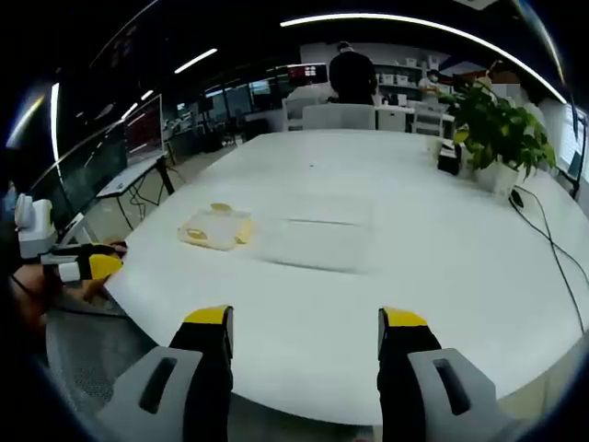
**Question:** camera distance: point (283, 93) less than point (238, 321)? True or false?
**Answer:** False

**Question:** camera distance: point (323, 389) less than point (339, 354)? True or false?
**Answer:** True

**Question:** camera distance: point (201, 269) less than point (263, 335)? True or false?
**Answer:** False

**Question:** What's the depth of point (333, 336) in this frame (centimetres)? Just the number.
**Answer:** 19.8

**Question:** distance from point (339, 354) to point (283, 93) (centimetres)? Just the number.
**Answer:** 546.1

